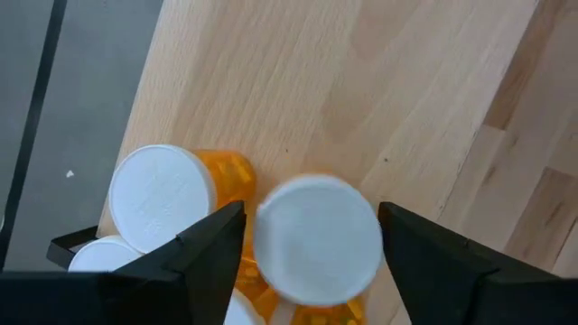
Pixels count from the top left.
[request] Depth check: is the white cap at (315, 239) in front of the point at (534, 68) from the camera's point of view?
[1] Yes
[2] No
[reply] 1
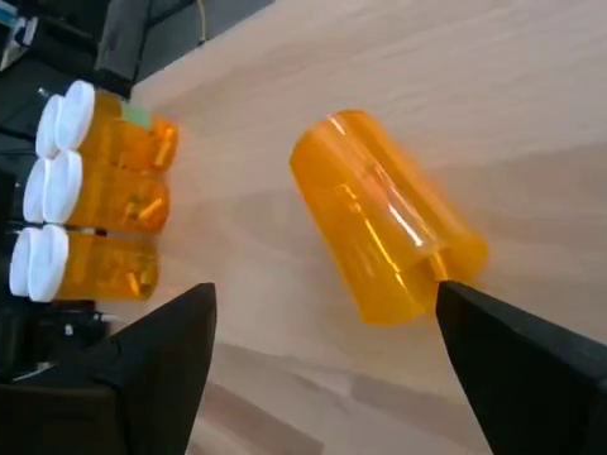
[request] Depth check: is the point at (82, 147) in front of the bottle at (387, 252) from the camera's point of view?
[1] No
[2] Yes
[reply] 1
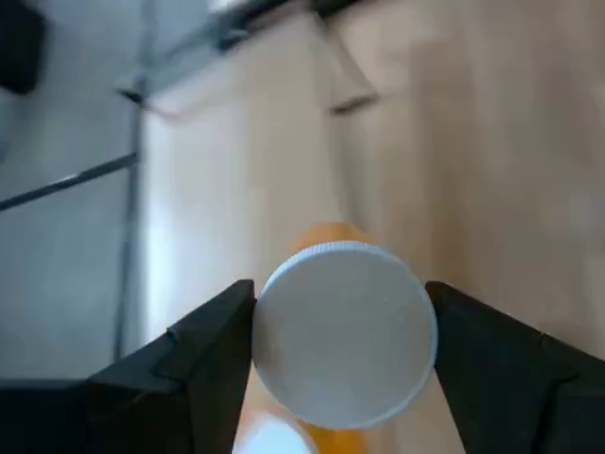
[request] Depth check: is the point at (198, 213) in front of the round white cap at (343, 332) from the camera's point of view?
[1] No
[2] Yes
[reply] 1
